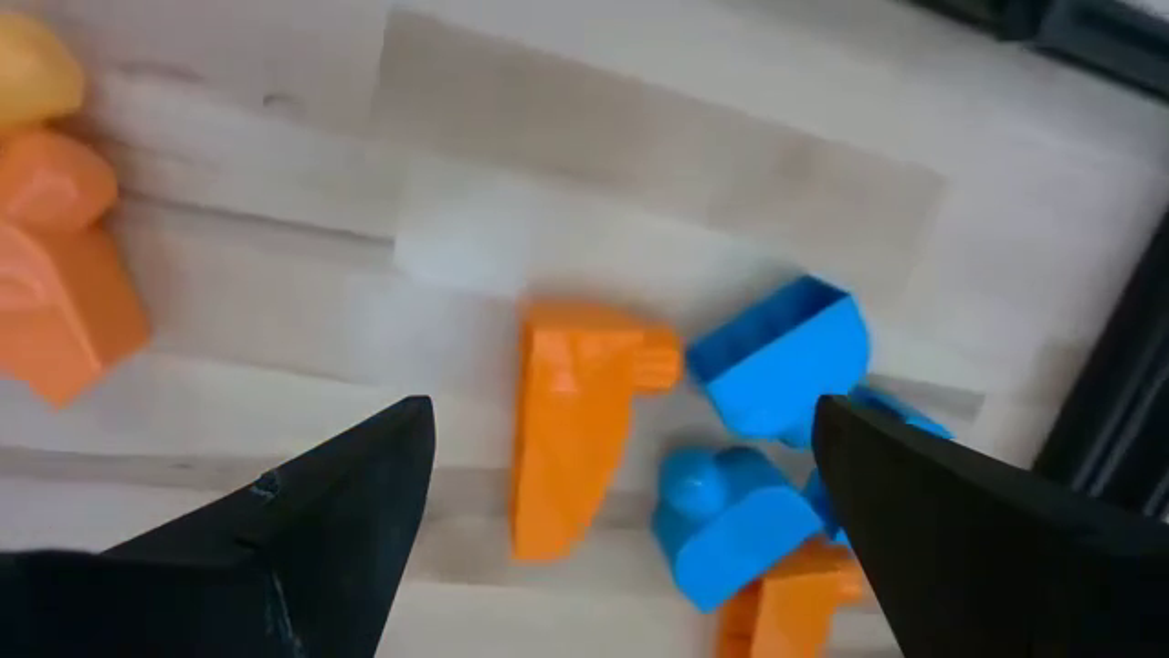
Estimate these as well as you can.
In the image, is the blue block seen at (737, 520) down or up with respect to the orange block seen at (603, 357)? down
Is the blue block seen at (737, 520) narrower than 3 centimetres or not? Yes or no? No.
